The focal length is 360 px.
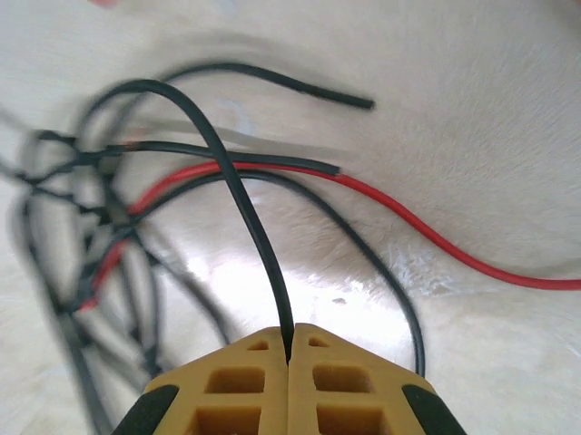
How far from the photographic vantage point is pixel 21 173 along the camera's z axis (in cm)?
13.3

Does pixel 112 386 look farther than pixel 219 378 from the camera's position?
Yes

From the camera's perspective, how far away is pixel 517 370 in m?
0.120

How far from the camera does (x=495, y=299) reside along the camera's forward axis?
4.54 inches

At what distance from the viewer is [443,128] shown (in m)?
0.106

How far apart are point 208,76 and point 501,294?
0.117 m

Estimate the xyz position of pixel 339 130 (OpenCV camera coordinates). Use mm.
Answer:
(16, -26, 111)

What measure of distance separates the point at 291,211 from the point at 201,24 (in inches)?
2.57

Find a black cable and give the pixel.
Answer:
(247, 199)

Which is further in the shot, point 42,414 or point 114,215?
point 42,414

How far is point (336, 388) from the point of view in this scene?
7.4 centimetres

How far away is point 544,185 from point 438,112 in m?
0.038

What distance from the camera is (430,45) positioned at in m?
0.101

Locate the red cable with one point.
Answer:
(412, 218)

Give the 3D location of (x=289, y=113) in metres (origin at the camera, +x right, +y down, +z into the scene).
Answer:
(0.000, -0.032, 0.112)

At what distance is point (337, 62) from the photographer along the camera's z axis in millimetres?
106

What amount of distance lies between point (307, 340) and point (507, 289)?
0.073 meters

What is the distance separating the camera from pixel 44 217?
0.449 feet

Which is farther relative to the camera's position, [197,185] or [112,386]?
[112,386]
